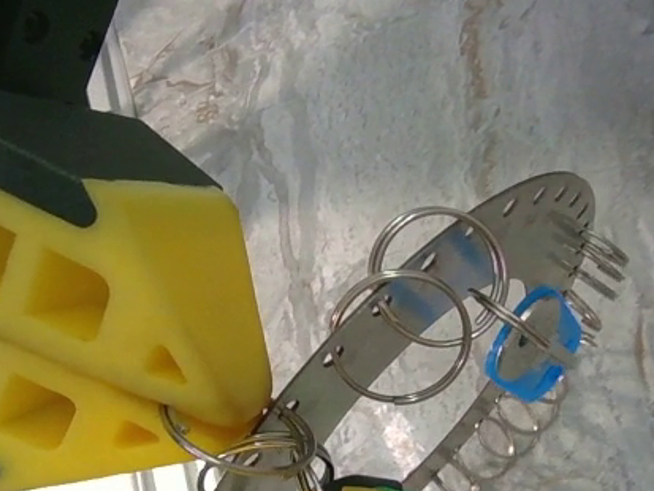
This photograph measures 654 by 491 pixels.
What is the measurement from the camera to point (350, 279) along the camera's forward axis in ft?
0.934

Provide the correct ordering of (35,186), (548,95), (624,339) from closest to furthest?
(35,186) < (624,339) < (548,95)

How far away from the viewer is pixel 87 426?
0.085 meters

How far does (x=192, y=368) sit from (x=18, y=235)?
2.8 centimetres

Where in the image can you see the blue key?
[502,360]

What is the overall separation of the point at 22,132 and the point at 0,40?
46 mm

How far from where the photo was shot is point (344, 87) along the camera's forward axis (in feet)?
1.100

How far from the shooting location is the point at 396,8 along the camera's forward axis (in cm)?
33.5

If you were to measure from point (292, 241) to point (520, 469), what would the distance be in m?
0.156

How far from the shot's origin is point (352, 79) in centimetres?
33.3

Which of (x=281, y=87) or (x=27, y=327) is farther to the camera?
(x=281, y=87)

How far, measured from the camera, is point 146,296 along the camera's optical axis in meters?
0.080

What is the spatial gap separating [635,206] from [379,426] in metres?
0.129

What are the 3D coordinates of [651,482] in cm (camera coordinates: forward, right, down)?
(18.8, 10.2, 7.4)

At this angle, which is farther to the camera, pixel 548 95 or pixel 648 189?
pixel 548 95

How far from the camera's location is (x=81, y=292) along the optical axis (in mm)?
86

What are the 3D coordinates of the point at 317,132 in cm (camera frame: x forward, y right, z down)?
(33.4, -0.5, -6.0)

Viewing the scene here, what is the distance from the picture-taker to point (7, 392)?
3.35 inches

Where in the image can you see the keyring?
(534,216)
